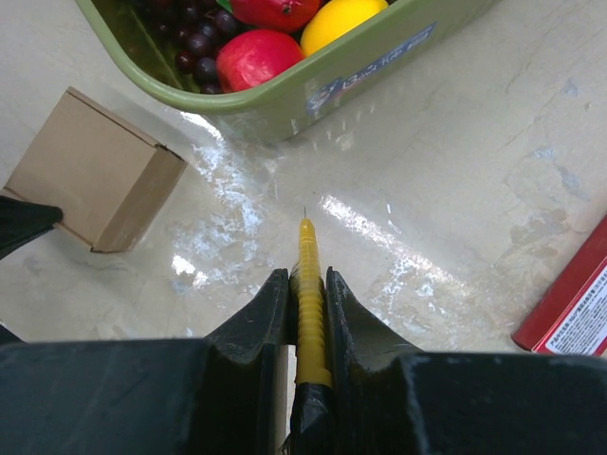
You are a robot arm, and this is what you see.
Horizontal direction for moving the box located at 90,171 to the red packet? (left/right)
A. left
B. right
B
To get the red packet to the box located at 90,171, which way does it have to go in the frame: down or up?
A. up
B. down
A
